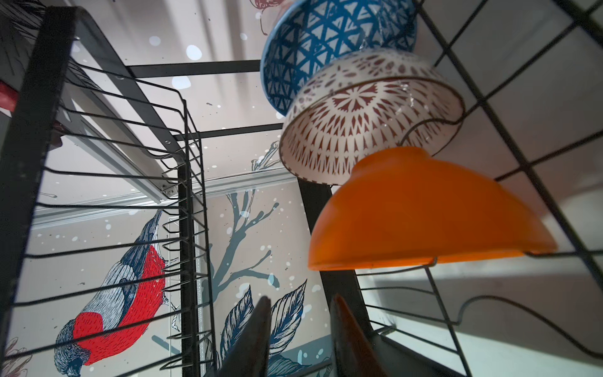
Does the gripper move toward the radial-patterned bowl at (359, 130) when it travels right? Yes or no? Answer: Yes
Assuming the fingertips can cover 0.2 m in a straight line, is the dark blue geometric bowl at (313, 42) close enough for them to reach? Yes or no? Answer: Yes
would the gripper's fingertips end up short of the radial-patterned bowl at (359, 130) after going 0.2 m forward? Yes or no? Answer: No
If you start at the dark blue geometric bowl at (313, 42) and move toward the radial-patterned bowl at (359, 130) in the picture, do you go down or up? Answer: down
